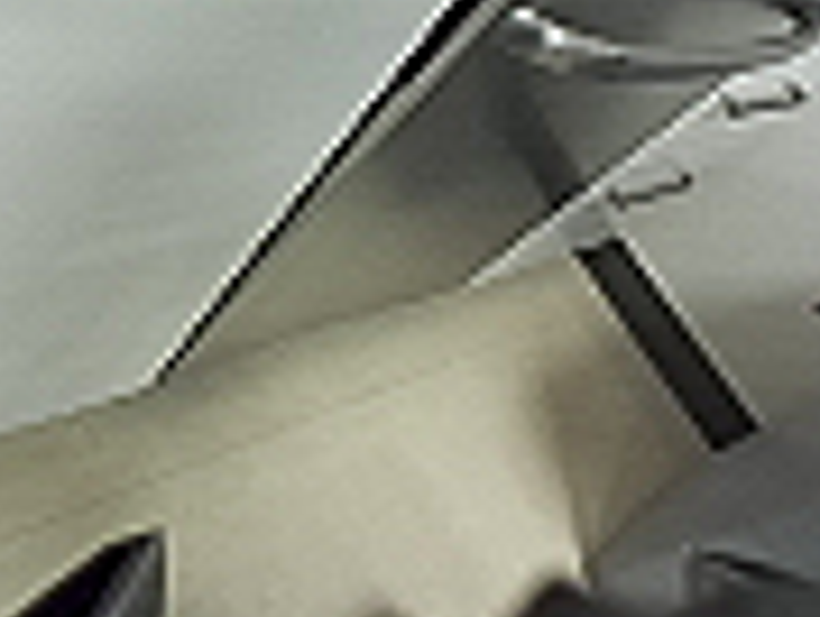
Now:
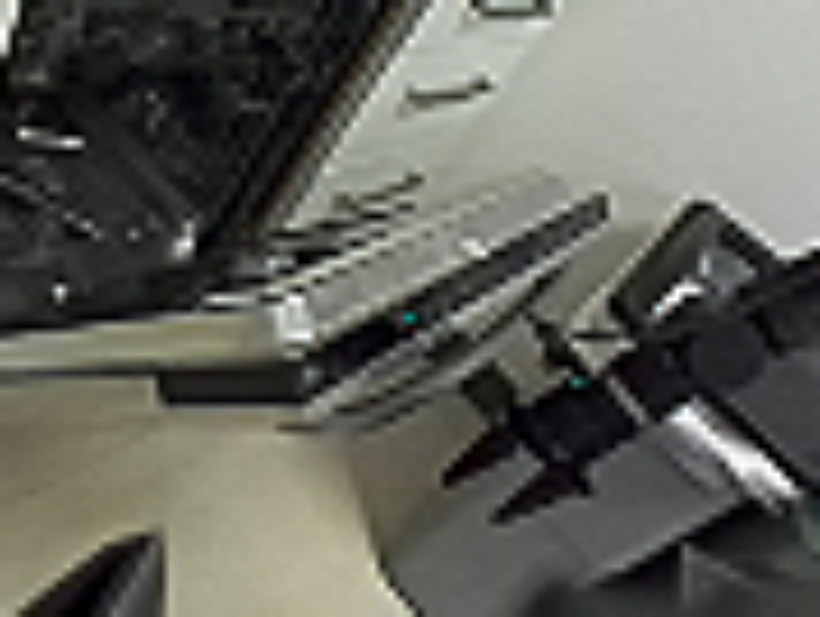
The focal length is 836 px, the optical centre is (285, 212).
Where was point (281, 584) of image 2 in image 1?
[477, 556]
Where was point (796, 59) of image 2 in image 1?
out of view
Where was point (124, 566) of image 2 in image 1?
on the gripper
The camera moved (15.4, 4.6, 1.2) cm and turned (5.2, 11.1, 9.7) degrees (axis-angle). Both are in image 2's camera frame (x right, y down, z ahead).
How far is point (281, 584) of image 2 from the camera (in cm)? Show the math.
In image 1: (477, 556)
Lens distortion: small
Without the rotation = (477, 556) rotated by (-5.2, -11.1, -9.7) degrees = (378, 611)
Shift in x = 378 - 281 = 97 px
Pixels from centre = 378 - 285 = 93 px
Depth = (focal length * move right - pixels from centre * move ahead) / shift = (836 * 15.4 - 93 * 1.2) / 97 = (12874.4 - 111.6) / 97 = 12762.8 / 97 = 131.6 cm
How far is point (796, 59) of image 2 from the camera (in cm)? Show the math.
In image 1: out of view, so can't triangulate
Depth by eye ~ 122.4 cm
